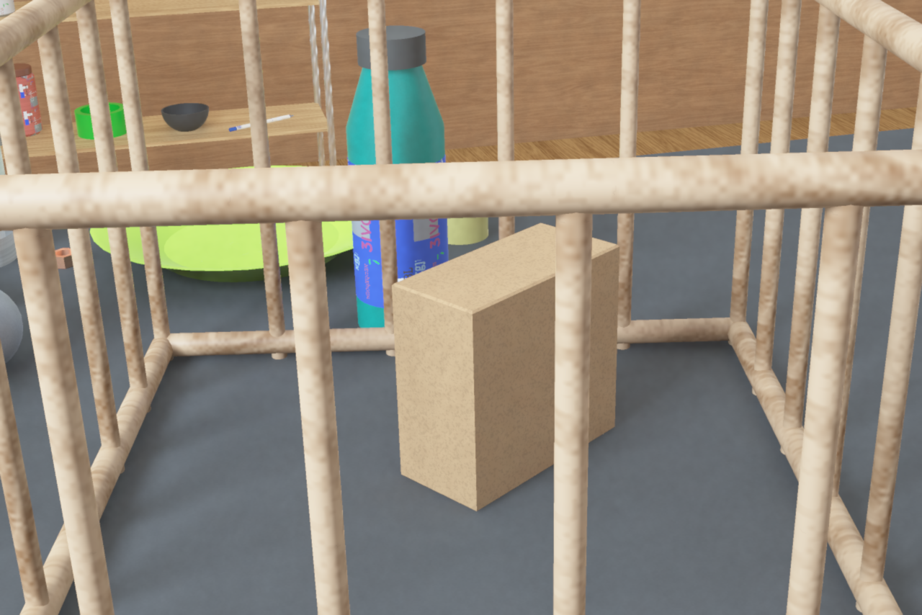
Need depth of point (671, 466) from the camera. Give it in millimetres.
479
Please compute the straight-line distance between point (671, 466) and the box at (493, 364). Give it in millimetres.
89
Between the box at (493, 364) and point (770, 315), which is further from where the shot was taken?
point (770, 315)
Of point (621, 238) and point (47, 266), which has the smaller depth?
point (47, 266)
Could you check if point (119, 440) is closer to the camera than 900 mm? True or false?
True
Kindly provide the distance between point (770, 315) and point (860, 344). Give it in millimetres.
80
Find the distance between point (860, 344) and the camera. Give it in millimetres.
570
